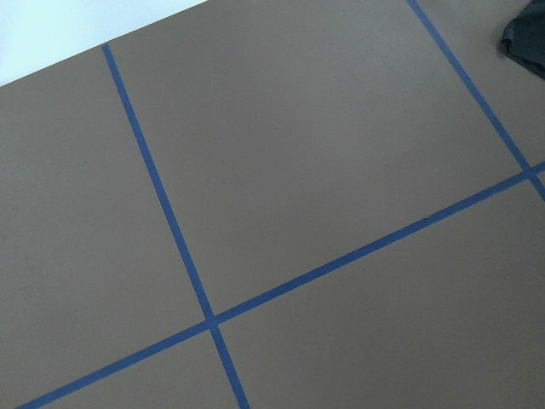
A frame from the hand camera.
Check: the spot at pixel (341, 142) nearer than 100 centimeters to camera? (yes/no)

yes

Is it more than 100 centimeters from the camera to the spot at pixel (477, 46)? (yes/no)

no

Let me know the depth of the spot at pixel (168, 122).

50.0 centimeters

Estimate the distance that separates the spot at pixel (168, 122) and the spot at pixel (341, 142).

21.9 centimeters

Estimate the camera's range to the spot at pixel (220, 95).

50.6 centimeters

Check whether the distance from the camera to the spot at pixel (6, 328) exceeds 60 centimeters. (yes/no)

no

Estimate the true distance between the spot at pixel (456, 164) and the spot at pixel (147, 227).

37.0 centimeters

